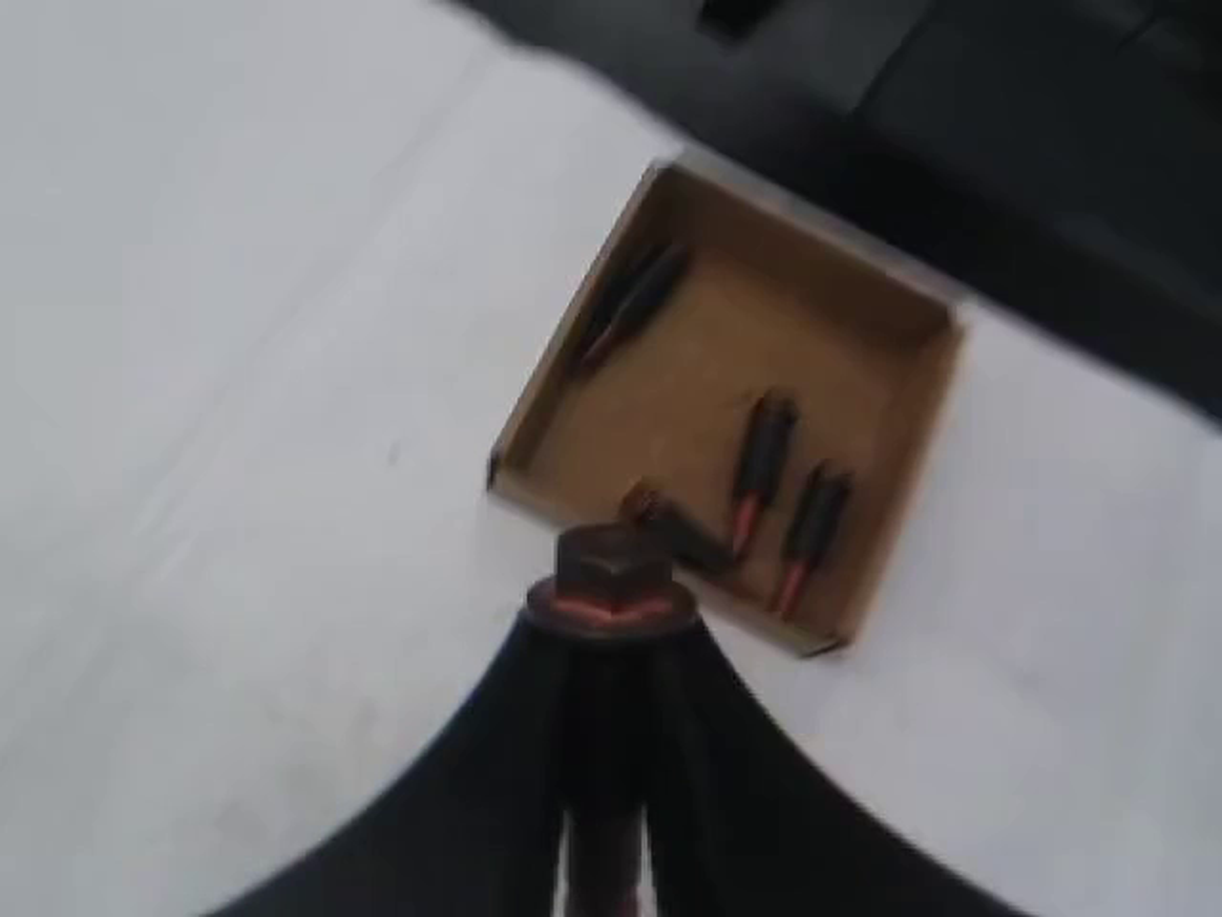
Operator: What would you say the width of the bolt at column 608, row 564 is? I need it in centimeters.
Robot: Roughly 1.3 cm
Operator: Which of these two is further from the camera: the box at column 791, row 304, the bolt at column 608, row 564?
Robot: The box
